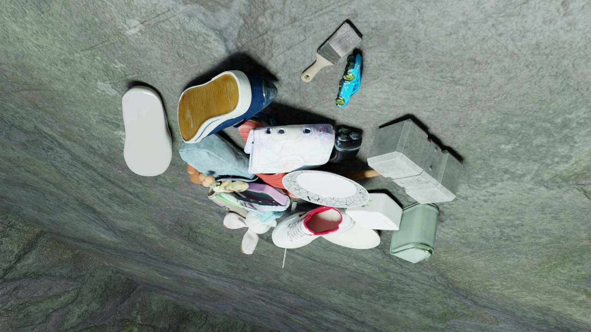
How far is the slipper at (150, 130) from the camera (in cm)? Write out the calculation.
Opposite edges: (146, 86), (148, 176)
Real size across the view ≈ 21.2 cm
Size in the image = √((148 - 146)² + (176 - 86)²) = 90 px
Focal length ≈ 420 px
Distance = focal length · real size / size in the image = 420 · 21.2 / 90 = 98.9 cm
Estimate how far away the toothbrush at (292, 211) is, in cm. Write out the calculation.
Opposite edges: (295, 200), (283, 267)
Real size across the view ≈ 18.5 cm
Size in the image = √((295 - 283)² + (267 - 200)²) = 68 px
Distance = focal length · real size / size in the image = 420 · 18.5 / 68 = 114.3 cm
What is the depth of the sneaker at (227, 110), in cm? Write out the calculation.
Opposite edges: (178, 126), (273, 83)
Real size across the view ≈ 20.6 cm
Size in the image = √((273 - 178)² + (126 - 83)²) = 104 px
Distance = focal length · real size / size in the image = 420 · 20.6 / 104 = 83.2 cm
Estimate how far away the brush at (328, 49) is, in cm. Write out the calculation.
Opposite edges: (303, 81), (355, 28)
Real size across the view ≈ 11.8 cm
Size in the image = √((355 - 303)² + (81 - 28)²) = 74 px
Distance = focal length · real size / size in the image = 420 · 11.8 / 74 = 67.0 cm
